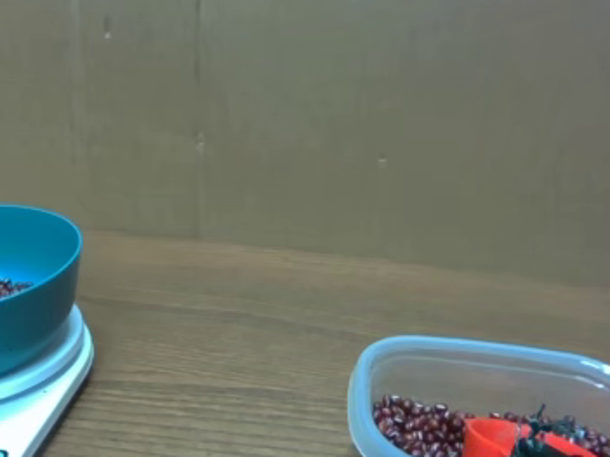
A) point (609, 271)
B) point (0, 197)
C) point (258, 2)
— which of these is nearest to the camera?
point (258, 2)

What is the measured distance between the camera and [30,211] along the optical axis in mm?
410

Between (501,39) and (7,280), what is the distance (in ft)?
1.560

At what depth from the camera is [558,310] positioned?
0.565 m

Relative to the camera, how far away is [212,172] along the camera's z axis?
24.23 inches

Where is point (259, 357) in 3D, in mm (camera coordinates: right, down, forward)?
(-37, 102, 444)

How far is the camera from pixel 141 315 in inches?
19.00

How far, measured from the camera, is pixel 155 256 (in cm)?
59.6

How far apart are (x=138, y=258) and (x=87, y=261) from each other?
53 millimetres

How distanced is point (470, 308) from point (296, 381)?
0.210 metres

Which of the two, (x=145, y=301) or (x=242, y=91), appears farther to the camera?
(x=242, y=91)

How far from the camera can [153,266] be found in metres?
0.573

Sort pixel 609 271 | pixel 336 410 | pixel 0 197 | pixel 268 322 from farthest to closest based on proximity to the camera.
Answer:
pixel 0 197 → pixel 609 271 → pixel 268 322 → pixel 336 410

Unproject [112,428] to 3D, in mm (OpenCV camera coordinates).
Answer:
(-126, 131, 350)

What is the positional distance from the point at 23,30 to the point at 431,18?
0.417 metres

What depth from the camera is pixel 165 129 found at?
604 mm

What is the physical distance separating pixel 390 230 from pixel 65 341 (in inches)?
14.40

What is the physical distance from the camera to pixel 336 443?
36.1 cm

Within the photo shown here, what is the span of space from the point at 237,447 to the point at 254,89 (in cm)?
36.3

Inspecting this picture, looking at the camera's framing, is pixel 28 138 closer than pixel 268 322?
No

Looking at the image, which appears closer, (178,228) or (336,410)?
(336,410)

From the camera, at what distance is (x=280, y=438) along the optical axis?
1.182 ft

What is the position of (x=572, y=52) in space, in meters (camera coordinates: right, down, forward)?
(0.234, -0.155, 0.542)
